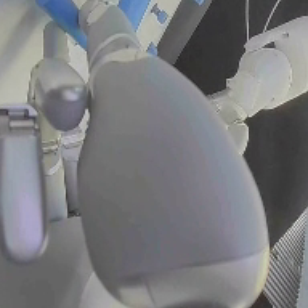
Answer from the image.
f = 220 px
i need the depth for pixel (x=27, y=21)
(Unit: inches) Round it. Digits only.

4

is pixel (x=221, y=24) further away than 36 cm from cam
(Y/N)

Y.

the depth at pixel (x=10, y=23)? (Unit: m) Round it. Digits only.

0.09

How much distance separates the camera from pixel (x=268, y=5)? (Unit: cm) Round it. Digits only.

63

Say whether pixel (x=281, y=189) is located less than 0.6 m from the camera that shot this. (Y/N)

N.

